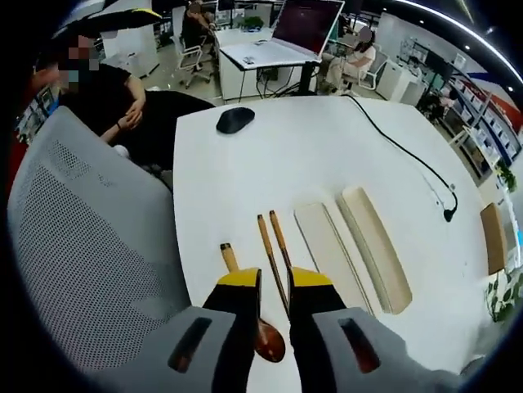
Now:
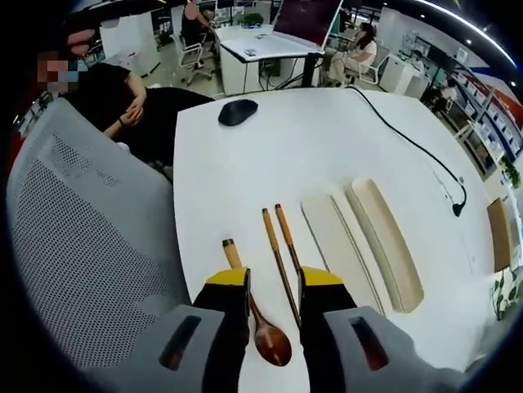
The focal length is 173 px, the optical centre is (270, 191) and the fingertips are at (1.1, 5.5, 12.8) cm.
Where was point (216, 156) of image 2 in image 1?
[214, 164]
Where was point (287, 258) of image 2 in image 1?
[280, 261]
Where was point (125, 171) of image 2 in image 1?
[123, 176]
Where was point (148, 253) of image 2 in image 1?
[146, 256]
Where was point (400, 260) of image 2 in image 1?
[389, 264]
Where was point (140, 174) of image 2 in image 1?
[141, 180]
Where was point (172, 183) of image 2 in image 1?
[172, 188]
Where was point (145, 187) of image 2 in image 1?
[143, 193]
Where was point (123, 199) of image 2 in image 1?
[125, 203]
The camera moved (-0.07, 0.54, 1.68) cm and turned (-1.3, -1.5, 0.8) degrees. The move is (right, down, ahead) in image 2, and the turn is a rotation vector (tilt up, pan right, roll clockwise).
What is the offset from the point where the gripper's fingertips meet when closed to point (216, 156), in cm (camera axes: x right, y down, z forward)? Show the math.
Match in image 1: (214, 164)
Lens distortion: small
Corrected for the turn = (214, 164) rotated by (1.3, 1.5, -0.8) degrees = (218, 161)
Disparity in y = 161 − 156 = 5 px, too small to triangulate
Depth by eye ≈ 30.0 cm
Right of the camera ≈ -9.9 cm
Down from the camera ≈ -6.3 cm
From the fingertips = (right, down, depth) − fingertips = (-9.9, -6.3, 30.0) − (1.1, 5.5, 12.8) = (-11.0, -11.8, 17.2) cm
Between the fingers? no
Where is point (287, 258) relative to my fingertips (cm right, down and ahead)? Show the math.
Match in image 1: (280, 261)
Lens distortion: small
Corrected for the turn = (280, 261) rotated by (1.3, 1.5, -0.8) degrees = (285, 256)
Disparity in x = 285 − 287 = -2 px, too small to triangulate
Depth by eye ≈ 21.3 cm
Right of the camera ≈ 2.3 cm
Down from the camera ≈ 8.8 cm
From the fingertips = (right, down, depth) − fingertips = (2.3, 8.8, 21.3) − (1.1, 5.5, 12.8) = (1.2, 3.3, 8.5) cm
Between the fingers? no
